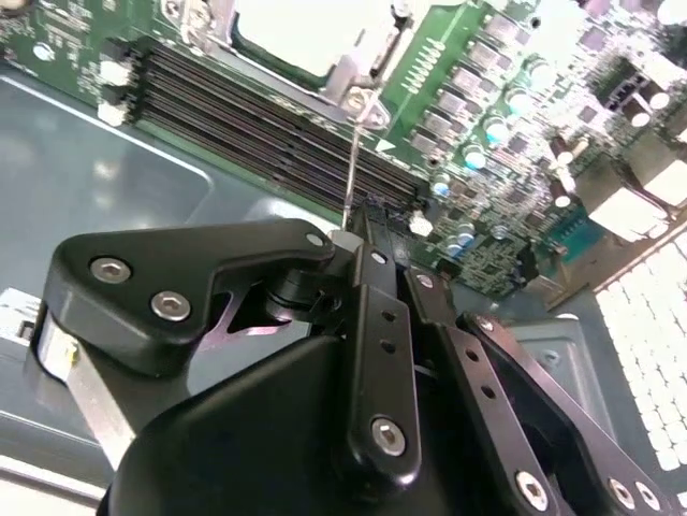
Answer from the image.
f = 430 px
Operator: Estimate the camera's range to pixel <434, 258>. In centimetres, please.
Robot: 23.4
Operator: Estimate depth: pixel <244, 400>. In centimetres, please.
Robot: 6.6
Operator: Could you estimate how far pixel <320, 375> is from the camera, in centimetres?
Robot: 7.8
